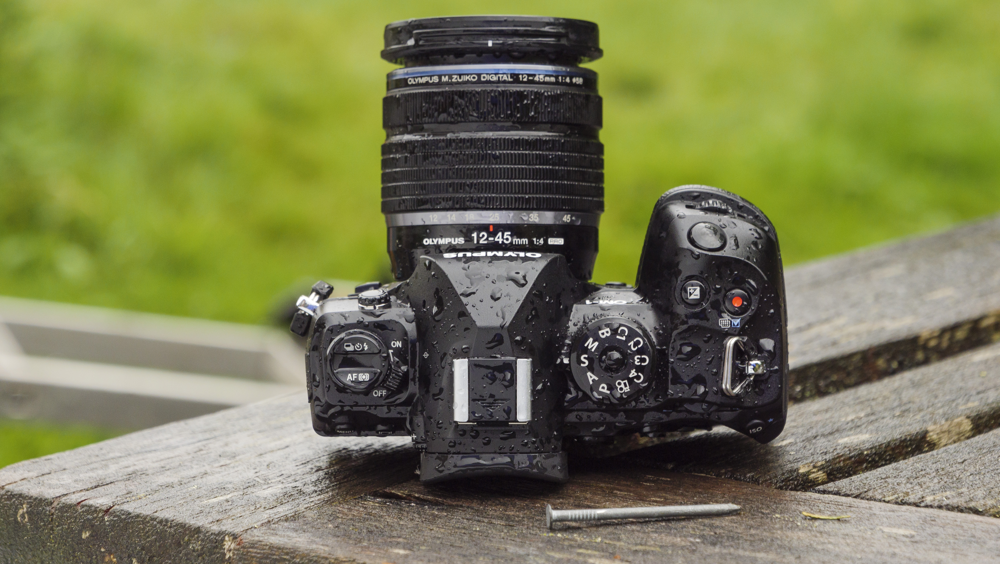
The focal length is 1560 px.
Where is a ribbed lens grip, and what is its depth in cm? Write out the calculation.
Position in the image: (492, 174)
Edge pixels: (382, 174), (602, 174)
Span in the image = 602 − 382 = 220 px
Physical span ≈ 6.4 cm
Depth = focal length × physical span ÷ span in the image = 1560 × 6.4 ÷ 220 = 45.4 cm
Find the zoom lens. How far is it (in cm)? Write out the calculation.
Position in the image: (492, 138)
Edge pixels: (486, 16), (496, 248)
Span in the image = √((496 − 486)² + (248 − 16)²) = 232 px
Physical span ≈ 6.8 cm
Depth = focal length × physical span ÷ span in the image = 1560 × 6.8 ÷ 232 = 45.7 cm
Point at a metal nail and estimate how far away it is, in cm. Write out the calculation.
Position in the image: (637, 513)
Edge pixels: (545, 515), (739, 507)
Span in the image = √((739 − 545)² + (515 − 507)²) = 194 px
Physical span ≈ 5.0 cm
Depth = focal length × physical span ÷ span in the image = 1560 × 5.0 ÷ 194 = 40.2 cm
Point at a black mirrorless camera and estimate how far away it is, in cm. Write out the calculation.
Position in the image: (528, 273)
Edge pixels: (384, 124), (764, 441)
Span in the image = √((764 − 384)² + (441 − 124)²) = 495 px
Physical span ≈ 14.0 cm
Depth = focal length × physical span ÷ span in the image = 1560 × 14.0 ÷ 495 = 44.1 cm
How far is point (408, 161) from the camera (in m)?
0.460
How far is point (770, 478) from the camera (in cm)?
43.8
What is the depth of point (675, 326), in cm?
44.1
